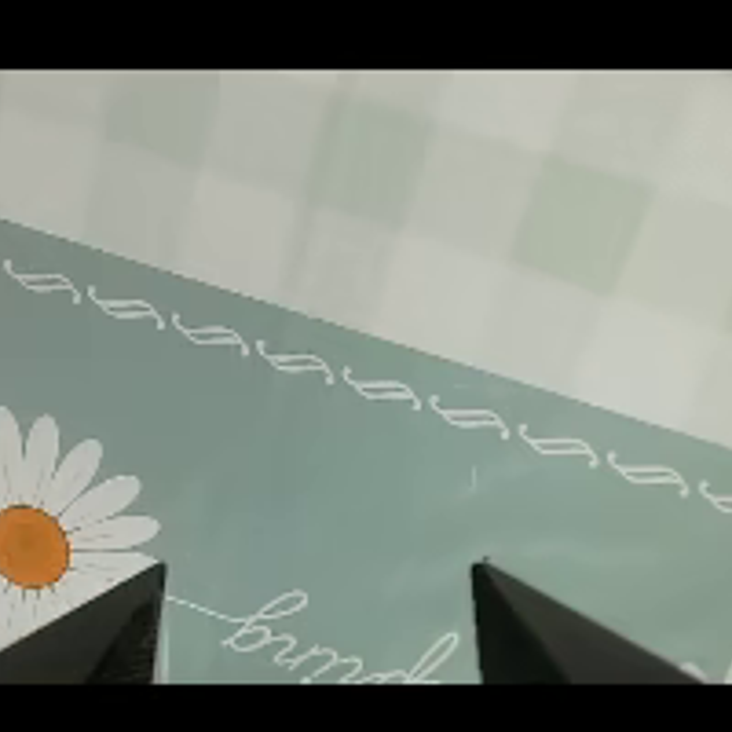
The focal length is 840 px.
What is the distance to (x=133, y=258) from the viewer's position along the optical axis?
0.336 meters

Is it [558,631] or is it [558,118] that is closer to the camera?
[558,631]

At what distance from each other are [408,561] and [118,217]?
18.5cm

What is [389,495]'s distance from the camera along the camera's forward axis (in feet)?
1.141

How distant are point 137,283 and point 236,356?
0.050 meters

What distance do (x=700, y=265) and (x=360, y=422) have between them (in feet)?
0.459

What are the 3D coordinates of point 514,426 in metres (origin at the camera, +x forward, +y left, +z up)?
(0.339, -0.059, -0.024)

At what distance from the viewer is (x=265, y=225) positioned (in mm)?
329

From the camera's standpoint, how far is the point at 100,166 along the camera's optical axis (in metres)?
0.329

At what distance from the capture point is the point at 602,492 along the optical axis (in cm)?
34.2

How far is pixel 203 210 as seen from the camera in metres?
0.329

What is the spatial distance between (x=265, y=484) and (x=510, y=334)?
118 millimetres

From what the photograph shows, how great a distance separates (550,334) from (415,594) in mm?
123

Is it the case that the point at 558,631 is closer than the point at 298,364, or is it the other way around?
the point at 558,631

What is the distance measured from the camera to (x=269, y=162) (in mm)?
324

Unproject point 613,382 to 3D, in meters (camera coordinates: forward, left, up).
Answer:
(0.332, -0.095, -0.007)

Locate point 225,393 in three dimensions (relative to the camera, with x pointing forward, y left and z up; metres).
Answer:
(0.343, 0.058, -0.011)

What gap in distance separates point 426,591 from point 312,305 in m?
0.130

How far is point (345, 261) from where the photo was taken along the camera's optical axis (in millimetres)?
330

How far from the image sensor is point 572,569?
0.350m

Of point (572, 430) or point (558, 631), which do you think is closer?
point (558, 631)
